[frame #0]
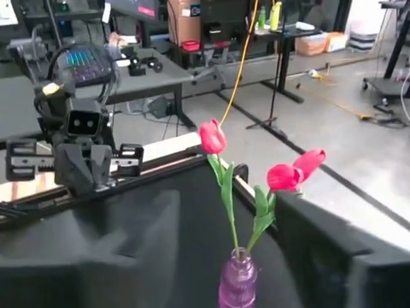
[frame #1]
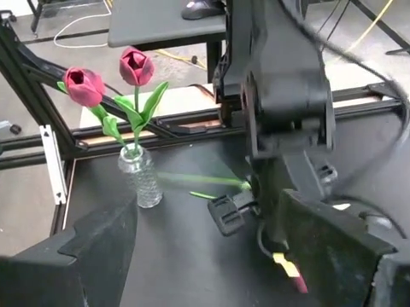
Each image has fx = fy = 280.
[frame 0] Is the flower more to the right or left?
right

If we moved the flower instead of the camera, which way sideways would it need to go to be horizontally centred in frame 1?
right

